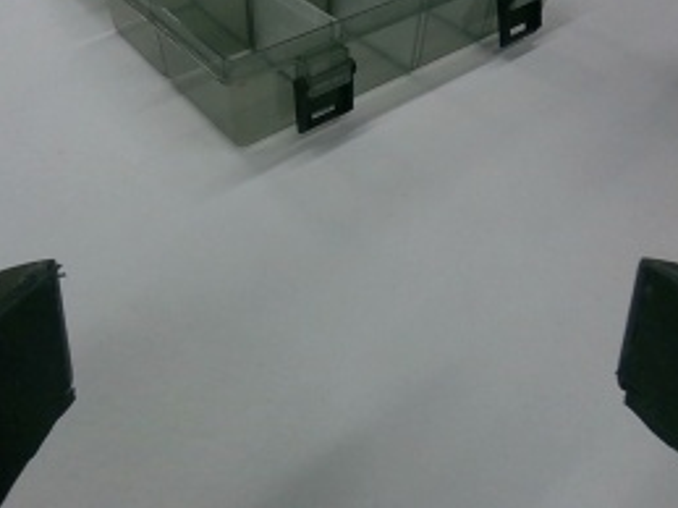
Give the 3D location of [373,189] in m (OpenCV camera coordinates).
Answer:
(0.013, -0.025, 0.223)

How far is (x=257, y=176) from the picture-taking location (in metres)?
0.225

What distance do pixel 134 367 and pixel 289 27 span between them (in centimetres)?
15.6

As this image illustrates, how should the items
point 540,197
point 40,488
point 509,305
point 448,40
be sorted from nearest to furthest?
point 40,488 < point 509,305 < point 540,197 < point 448,40

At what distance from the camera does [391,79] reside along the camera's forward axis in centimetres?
26.4

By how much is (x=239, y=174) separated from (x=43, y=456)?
12.2 cm

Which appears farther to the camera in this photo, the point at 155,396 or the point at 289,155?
the point at 289,155

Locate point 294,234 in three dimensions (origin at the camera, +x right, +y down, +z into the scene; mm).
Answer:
(-17, -7, 206)

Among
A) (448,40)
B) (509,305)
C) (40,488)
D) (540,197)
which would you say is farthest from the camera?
(448,40)

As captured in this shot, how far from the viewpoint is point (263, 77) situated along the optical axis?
0.689 feet

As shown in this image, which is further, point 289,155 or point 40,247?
point 289,155

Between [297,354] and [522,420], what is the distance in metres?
0.067

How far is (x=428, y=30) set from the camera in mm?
252

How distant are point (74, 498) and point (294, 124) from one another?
0.164m

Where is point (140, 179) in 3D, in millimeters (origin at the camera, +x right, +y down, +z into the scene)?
(-80, -30, 221)

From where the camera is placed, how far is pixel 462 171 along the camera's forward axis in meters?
0.233

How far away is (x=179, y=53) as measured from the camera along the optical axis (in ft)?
0.765

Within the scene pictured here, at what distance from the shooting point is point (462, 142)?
0.800 ft

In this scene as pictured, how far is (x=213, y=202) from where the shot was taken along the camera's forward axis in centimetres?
21.4

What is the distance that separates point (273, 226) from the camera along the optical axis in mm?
208

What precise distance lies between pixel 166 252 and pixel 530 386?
126mm

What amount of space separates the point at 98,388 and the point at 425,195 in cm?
13.5

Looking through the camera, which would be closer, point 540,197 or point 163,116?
point 540,197
